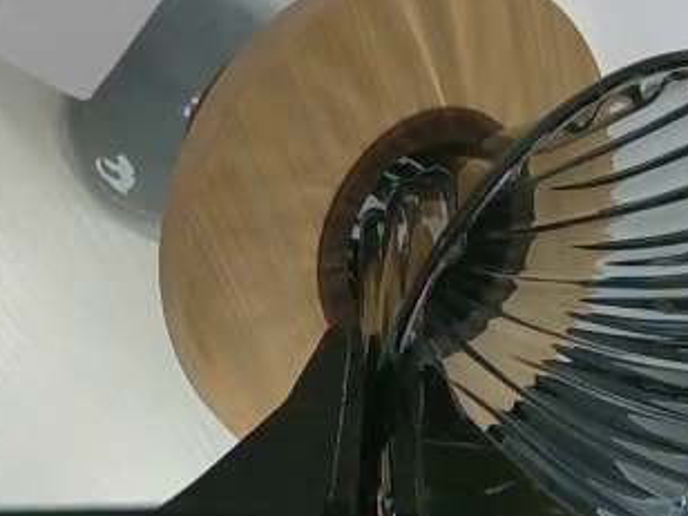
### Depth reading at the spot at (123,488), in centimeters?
33.8

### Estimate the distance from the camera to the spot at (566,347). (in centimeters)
19.3

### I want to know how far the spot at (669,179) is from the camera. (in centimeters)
16.9

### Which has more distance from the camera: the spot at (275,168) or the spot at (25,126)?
spot at (25,126)

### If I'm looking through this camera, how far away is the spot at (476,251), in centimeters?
19.3

